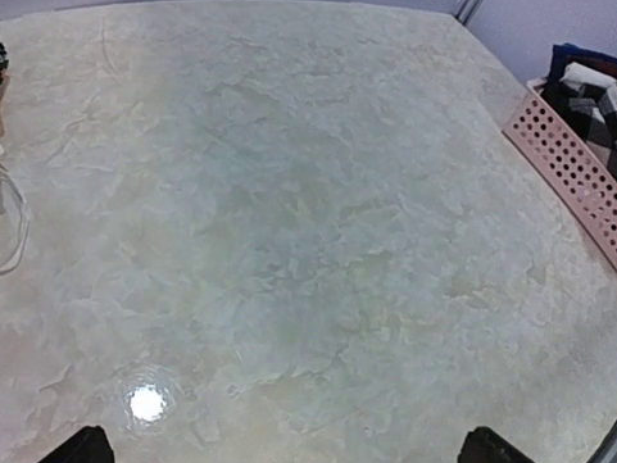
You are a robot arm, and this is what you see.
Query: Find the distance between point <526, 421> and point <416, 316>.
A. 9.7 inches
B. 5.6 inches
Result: B. 5.6 inches
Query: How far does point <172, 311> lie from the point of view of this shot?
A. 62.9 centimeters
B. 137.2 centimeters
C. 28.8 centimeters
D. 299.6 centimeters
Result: C. 28.8 centimeters
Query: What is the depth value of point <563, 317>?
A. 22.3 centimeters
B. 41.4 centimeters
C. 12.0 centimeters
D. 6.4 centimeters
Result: B. 41.4 centimeters
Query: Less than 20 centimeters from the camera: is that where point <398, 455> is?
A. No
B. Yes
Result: A. No
